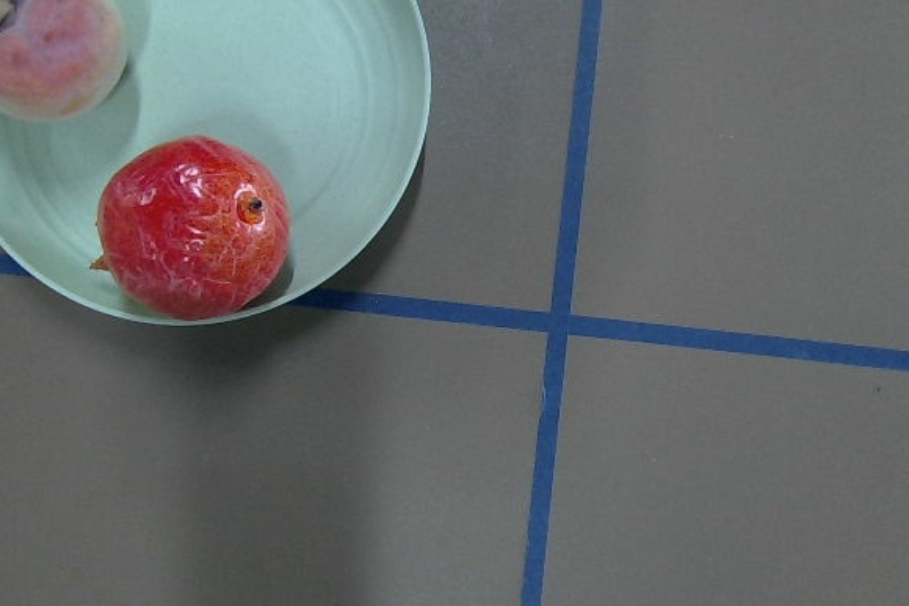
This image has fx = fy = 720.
**Question:** Given that the mint green plate located at x=278, y=35 won't move, must the peach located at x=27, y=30 go left or right to reach it? Return JSON.
**Answer:** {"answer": "right"}

**Question:** Which side of the image would the red fruit located at x=193, y=215 move toward on its way to the peach, the left or the right? Return JSON.
**Answer:** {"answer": "left"}

**Question:** In the robot's view, is the red fruit located at x=193, y=215 narrower than 14cm? Return JSON.
**Answer:** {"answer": true}

